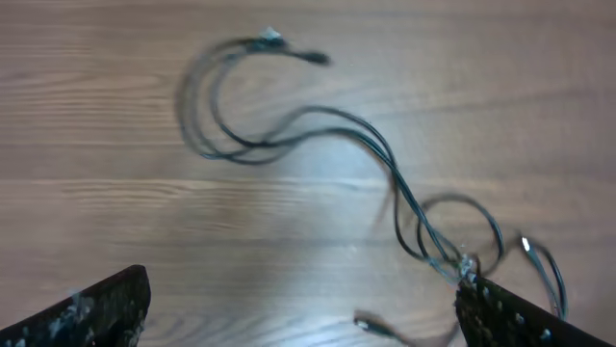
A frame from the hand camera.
Question: Estimate how far the point at (141, 66) lies from the point at (79, 270) in the physical scene. Answer in millimetres. Reply in plain English.
Answer: It comes to 248 mm.

Question: How long would a straight line from the point at (527, 54) to the point at (196, 210) be? Answer in millimetres. Reply in plain English.
Answer: Roughly 456 mm in a straight line.

Question: Find the depth of the point at (141, 66). Answer in millimetres. Reply in plain English.
Answer: Roughly 368 mm.

